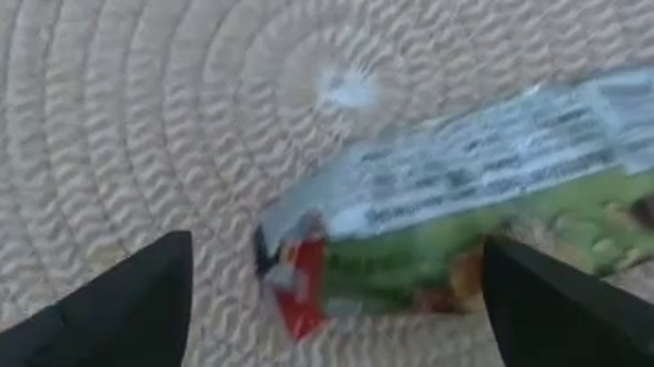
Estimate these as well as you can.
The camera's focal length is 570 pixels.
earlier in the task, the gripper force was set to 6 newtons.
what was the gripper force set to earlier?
the gripper force was set to 6 newtons.

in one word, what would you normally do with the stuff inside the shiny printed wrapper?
eat

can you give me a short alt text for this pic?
wrapped snack bar on a woven mat

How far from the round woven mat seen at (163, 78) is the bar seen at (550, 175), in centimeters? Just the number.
9.5

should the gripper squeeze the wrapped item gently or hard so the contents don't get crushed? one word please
gently

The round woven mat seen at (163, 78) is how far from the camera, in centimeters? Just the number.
14.3

